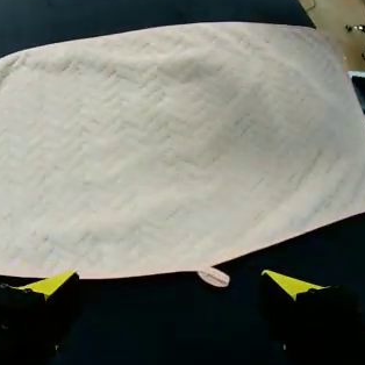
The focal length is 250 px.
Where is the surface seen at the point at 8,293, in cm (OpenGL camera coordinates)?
(-6.0, -3.9, -6.4)

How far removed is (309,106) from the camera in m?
0.32

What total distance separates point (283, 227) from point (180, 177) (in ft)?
0.45

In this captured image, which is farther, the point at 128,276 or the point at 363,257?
the point at 363,257

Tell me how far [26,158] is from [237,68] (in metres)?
0.30

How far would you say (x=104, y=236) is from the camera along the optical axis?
0.818ft

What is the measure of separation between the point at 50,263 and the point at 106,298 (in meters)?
0.07

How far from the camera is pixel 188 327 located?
251mm

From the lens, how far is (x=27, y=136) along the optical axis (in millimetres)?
257

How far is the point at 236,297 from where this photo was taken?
0.862 feet

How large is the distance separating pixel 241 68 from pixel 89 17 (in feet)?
0.81

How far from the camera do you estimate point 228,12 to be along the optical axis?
33.5 centimetres

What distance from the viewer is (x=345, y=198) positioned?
299 millimetres

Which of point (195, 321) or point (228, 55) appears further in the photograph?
point (228, 55)

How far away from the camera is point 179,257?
0.842ft

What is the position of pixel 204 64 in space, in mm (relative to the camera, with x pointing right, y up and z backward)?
(30, 157, -302)

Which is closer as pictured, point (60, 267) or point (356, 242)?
point (60, 267)
